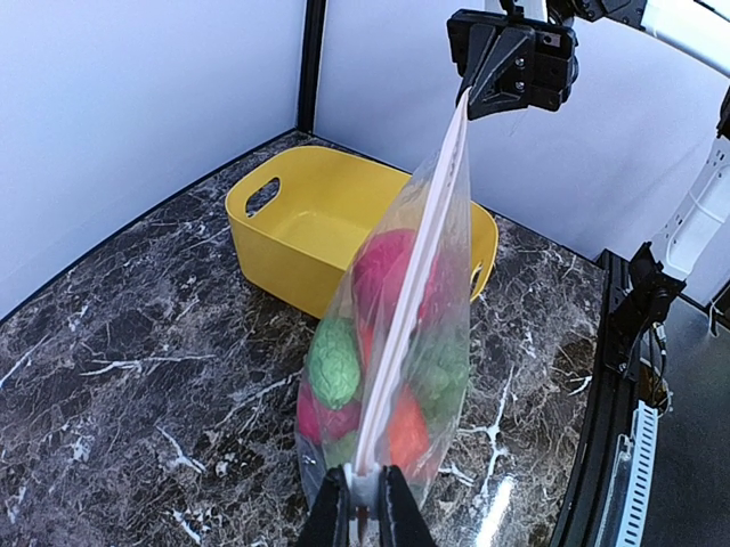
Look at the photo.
Depth reading at point (639, 135), in mm?
Answer: 528
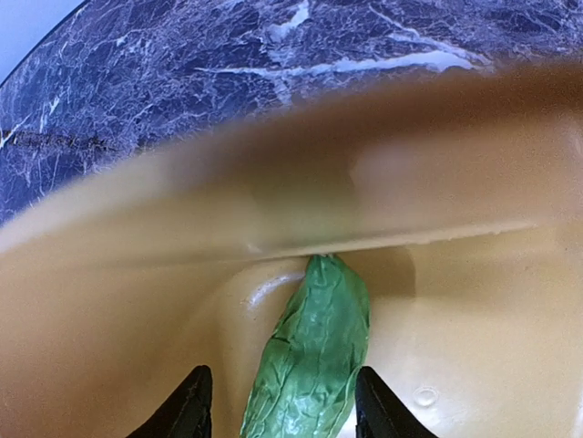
Depth reading at point (72, 37), in mm?
Answer: 195
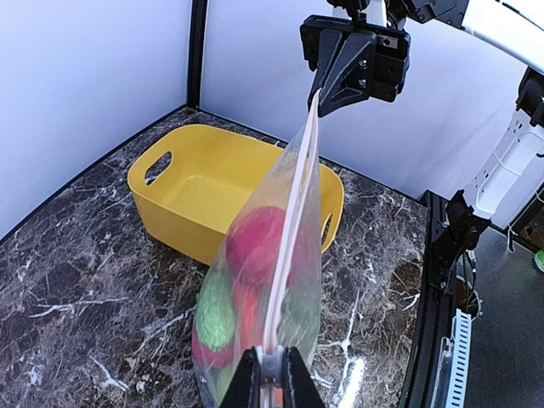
Depth reading at point (197, 176), in mm?
Answer: 565
